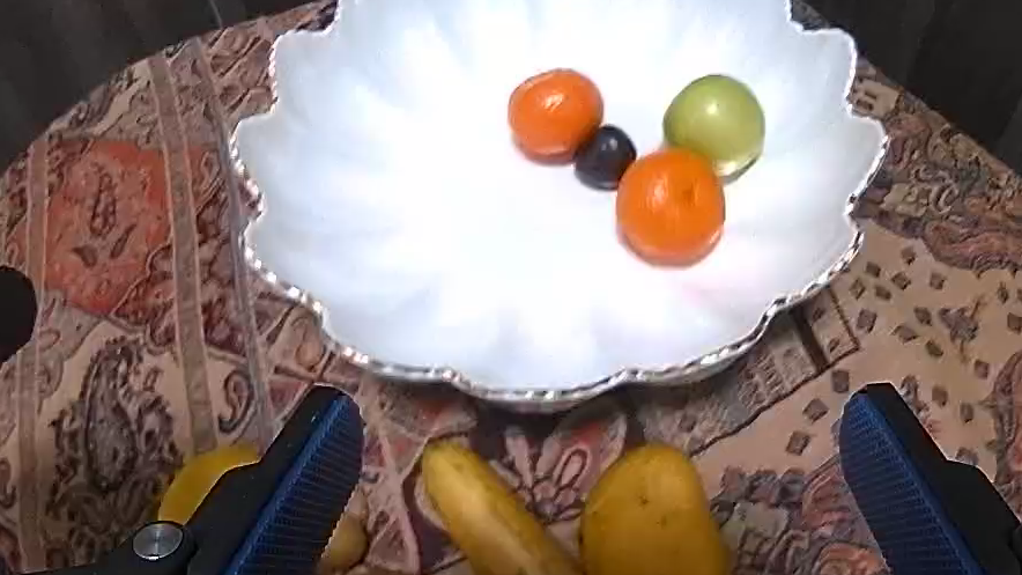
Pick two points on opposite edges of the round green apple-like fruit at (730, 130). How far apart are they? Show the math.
True size ≈ 4.8 cm
Endpoints: (676, 95), (763, 151)
Apparent size = √((763 − 676)² + (151 − 95)²) = 103 px
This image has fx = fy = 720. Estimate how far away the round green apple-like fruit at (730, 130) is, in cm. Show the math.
Depth = focal length × true size / apparent size = 720 × 4.8 / 103 = 33.6 cm
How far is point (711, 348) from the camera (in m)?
0.242
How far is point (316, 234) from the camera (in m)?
0.292
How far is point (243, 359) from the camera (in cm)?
29.2
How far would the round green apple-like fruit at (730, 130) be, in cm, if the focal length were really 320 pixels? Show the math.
Depth = focal length × true size / apparent size = 320 × 4.8 / 103 = 14.9 cm
